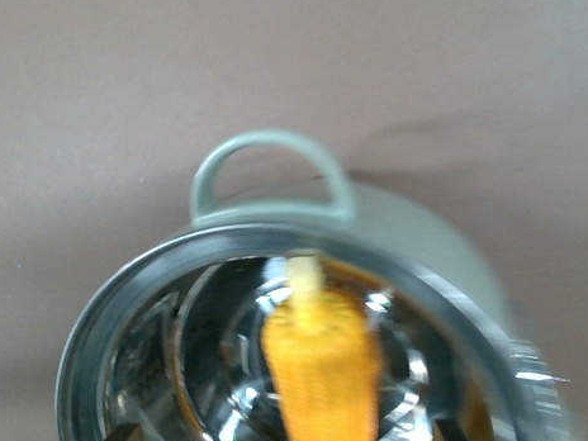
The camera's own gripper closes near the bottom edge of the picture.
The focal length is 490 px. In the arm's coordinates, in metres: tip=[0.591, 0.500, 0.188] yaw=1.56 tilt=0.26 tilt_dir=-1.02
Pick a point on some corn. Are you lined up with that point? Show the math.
Corn: at (322, 351)
Going straight down, the gripper lands at: (340, 321)
Error right in the picture ~ -0.008 m
Error up in the picture ~ -0.015 m
Picture right, in the arm's axes = (cos(yaw), sin(yaw)) = (cos(1.56), sin(1.56)) = (0.011, 1.000)
Picture up, in the arm's axes = (-sin(yaw), cos(yaw)) = (-1.000, 0.011)
Move = error right * picture right + error up * picture up = -0.008 * (0.011, 1.000) + (-0.015) * (-1.000, 0.011) = (0.015, -0.008) m
Target = tip + move = (0.591, 0.500) + (0.015, -0.008) = (0.606, 0.492) m
Length of the move = sqrt(0.015**2 + (-0.008)**2) = 0.017 m
Lined up (within 0.02 m)? 0.017 < 0.02, so yes
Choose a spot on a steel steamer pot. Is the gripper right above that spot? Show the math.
Steel steamer pot: at (164, 351)
Going straight down, the gripper lands at: (340, 321)
Error right in the picture ~ -0.116 m
Error up in the picture ~ -0.038 m
Picture right, in the arm's axes = (cos(yaw), sin(yaw)) = (cos(1.56), sin(1.56)) = (0.011, 1.000)
Picture up, in the arm's axes = (-sin(yaw), cos(yaw)) = (-1.000, 0.011)
Move = error right * picture right + error up * picture up = -0.116 * (0.011, 1.000) + (-0.038) * (-1.000, 0.011) = (0.037, -0.116) m
Target = tip + move = (0.591, 0.500) + (0.037, -0.116) = (0.628, 0.384) m
Length of the move = sqrt(0.037**2 + (-0.116)**2) = 0.122 m
Lined up (within 0.02 m)? 0.122 >= 0.02, so no
